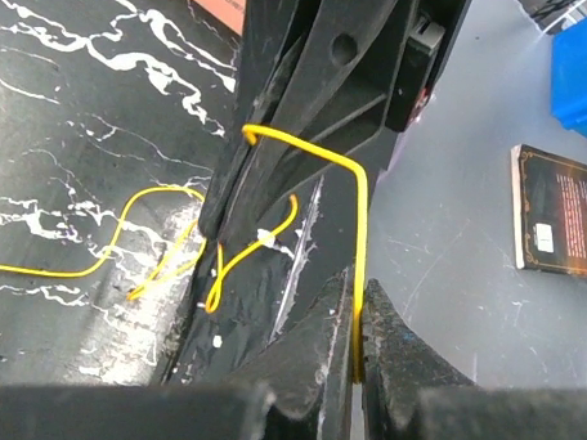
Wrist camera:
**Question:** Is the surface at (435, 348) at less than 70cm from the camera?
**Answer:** yes

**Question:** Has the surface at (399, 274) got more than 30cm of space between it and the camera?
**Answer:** yes

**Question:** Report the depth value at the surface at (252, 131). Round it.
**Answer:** Around 18cm.

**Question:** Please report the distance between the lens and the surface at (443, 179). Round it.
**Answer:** About 57cm.

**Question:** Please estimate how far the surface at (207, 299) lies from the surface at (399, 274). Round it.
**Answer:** 19cm

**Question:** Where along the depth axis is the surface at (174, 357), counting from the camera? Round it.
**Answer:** 40cm or so.

